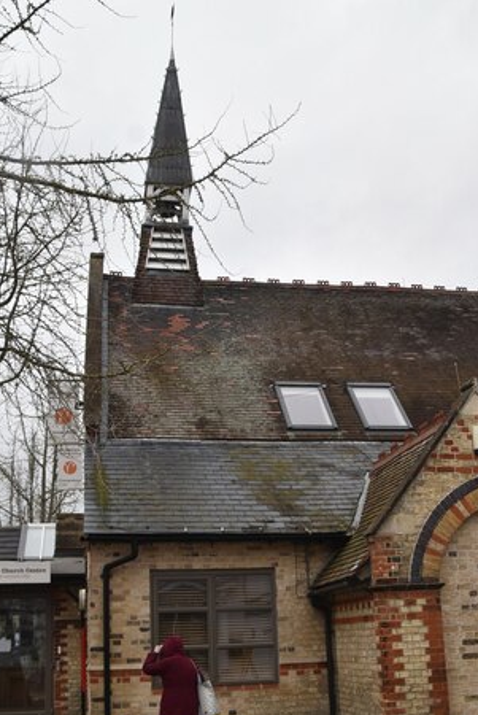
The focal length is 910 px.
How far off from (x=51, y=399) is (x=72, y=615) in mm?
9530

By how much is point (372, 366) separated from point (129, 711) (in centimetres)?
819

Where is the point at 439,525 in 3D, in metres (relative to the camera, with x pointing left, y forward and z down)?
(-2.54, 11.53, 2.13)

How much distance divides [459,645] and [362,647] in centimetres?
123

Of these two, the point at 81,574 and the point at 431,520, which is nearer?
the point at 431,520

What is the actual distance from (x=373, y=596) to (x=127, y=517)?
3.59 metres

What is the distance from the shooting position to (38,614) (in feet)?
61.7

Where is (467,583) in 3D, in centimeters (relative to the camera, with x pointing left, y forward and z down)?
(-293, 1163, 290)

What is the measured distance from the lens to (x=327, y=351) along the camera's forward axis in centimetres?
1795

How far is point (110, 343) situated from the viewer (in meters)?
17.1

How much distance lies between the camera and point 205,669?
12762mm

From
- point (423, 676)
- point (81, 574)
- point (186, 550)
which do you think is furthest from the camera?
point (81, 574)

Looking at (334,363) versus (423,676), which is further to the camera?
(334,363)

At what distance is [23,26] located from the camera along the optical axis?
846cm

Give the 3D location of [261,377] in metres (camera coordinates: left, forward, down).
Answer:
(-0.41, 16.82, 0.37)

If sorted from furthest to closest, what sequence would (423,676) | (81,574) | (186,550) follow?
(81,574) → (186,550) → (423,676)

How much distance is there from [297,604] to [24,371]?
5.44 metres

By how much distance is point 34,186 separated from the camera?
860 centimetres

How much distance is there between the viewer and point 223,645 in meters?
12.9

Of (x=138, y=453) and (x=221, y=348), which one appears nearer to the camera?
(x=138, y=453)

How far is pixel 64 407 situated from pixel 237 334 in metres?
7.41

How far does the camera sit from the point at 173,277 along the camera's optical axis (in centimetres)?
1967

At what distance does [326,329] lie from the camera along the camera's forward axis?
18.8m
